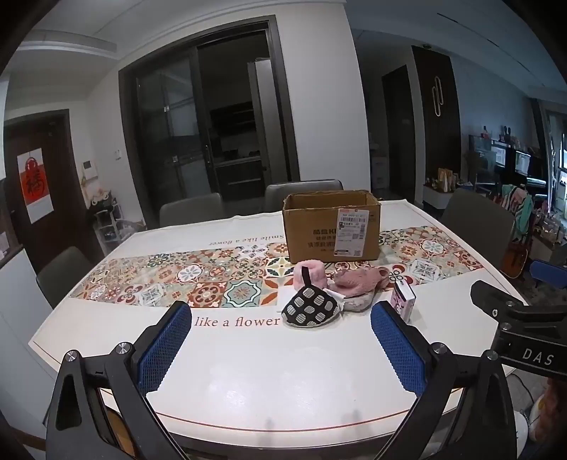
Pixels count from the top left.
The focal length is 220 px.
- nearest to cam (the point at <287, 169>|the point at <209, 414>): The point at <209, 414>
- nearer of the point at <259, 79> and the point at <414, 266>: The point at <414, 266>
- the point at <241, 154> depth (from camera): 3.68 meters
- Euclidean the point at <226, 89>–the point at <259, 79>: 2.06 meters
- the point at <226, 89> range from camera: 2.99 meters
